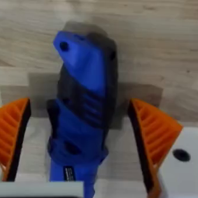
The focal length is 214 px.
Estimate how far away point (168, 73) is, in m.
0.188
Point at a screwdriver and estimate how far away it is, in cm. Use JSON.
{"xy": [82, 111], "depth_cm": 16.6}
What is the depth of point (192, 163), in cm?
12.9
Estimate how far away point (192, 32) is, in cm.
17.1
